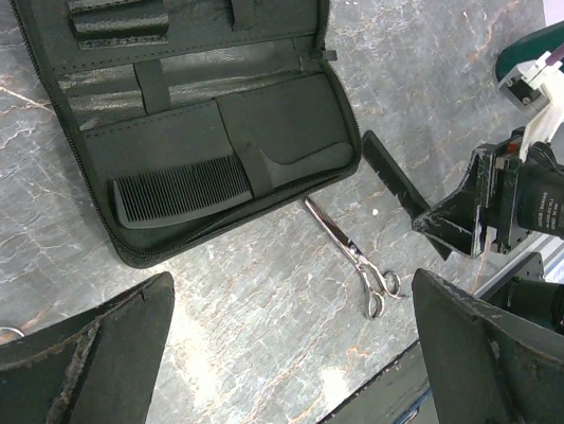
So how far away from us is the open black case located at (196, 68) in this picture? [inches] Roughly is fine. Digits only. 11
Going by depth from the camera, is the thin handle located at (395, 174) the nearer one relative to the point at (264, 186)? No
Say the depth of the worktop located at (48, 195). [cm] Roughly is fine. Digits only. 24
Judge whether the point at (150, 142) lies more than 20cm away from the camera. Yes
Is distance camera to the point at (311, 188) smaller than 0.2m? No
